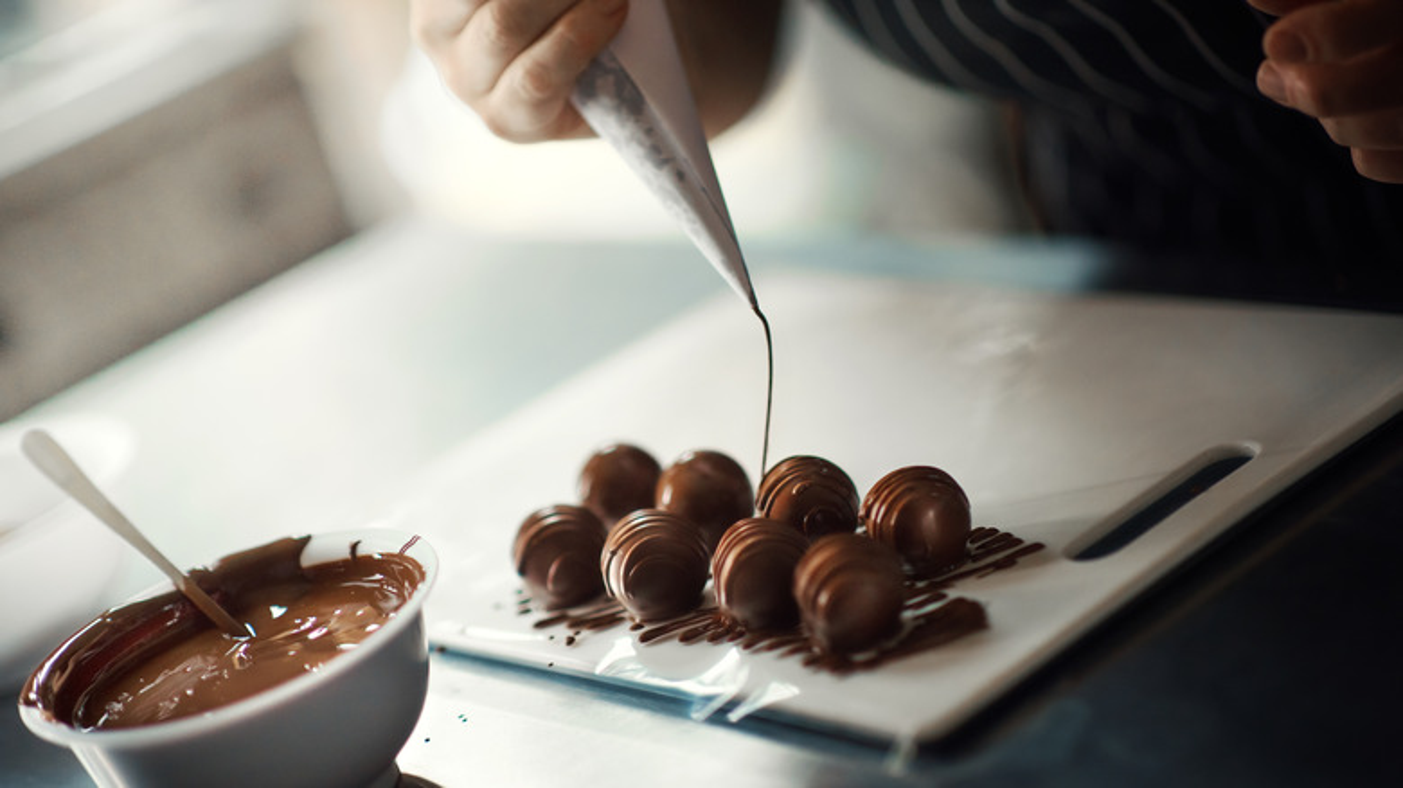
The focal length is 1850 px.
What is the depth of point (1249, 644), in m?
0.446
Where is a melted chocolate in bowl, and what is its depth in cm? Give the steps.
Location: (207, 657)
Endpoints: (20, 700), (423, 571)
Span in the image = √((423 - 20)² + (700 - 571)²) = 423 px
Real span ≈ 10.7 cm
Distance from the camera = focal length · real span / span in the image = 1850 · 10.7 / 423 = 46.8 cm
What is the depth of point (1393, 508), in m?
0.485
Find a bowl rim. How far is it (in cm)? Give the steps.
Location: (274, 693)
Endpoints: (62, 743), (436, 567)
Span in the image = √((436 - 62)² + (743 - 567)²) = 413 px
Real span ≈ 9.5 cm
Distance from the camera = focal length · real span / span in the image = 1850 · 9.5 / 413 = 42.6 cm
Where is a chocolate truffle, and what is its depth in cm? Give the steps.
Location: (849, 592)
Endpoints: (840, 535), (858, 652)
Span in the image = √((858 - 840)² + (652 - 535)²) = 118 px
Real span ≈ 3.0 cm
Distance from the camera = focal length · real span / span in the image = 1850 · 3.0 / 118 = 47.0 cm
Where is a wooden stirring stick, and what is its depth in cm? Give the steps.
Location: (117, 520)
Endpoints: (24, 436), (247, 635)
Span in the image = √((247 - 24)² + (635 - 436)²) = 299 px
Real span ≈ 7.3 cm
Distance from the camera = focal length · real span / span in the image = 1850 · 7.3 / 299 = 45.2 cm
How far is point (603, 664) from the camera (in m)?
0.504
